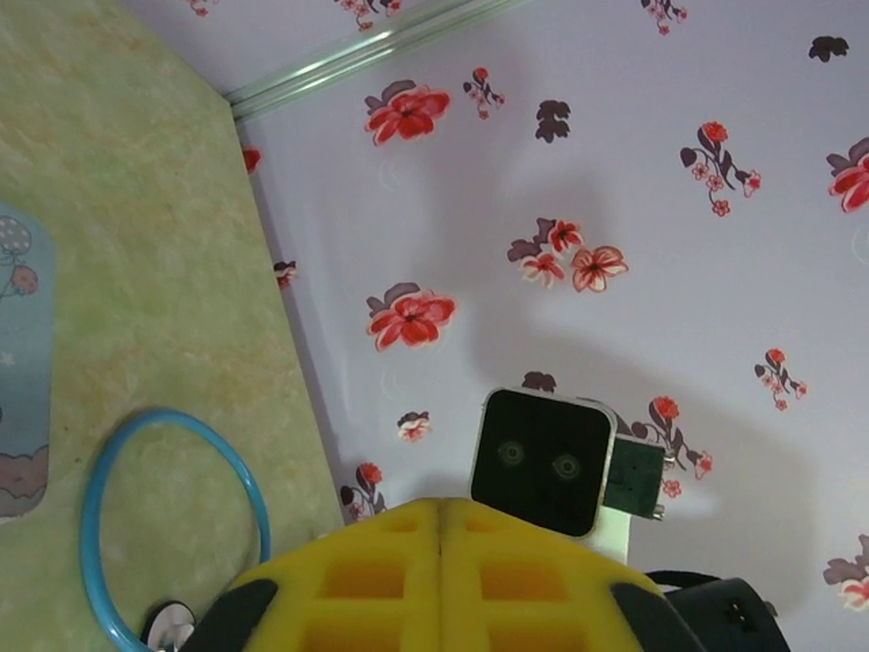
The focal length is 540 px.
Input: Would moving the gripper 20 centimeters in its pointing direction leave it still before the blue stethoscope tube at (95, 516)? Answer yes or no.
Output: No
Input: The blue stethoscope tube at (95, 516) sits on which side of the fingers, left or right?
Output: Should be left.
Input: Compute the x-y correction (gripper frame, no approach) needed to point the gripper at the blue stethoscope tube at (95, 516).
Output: It's 19.2 centimeters left and 16.4 centimeters down.
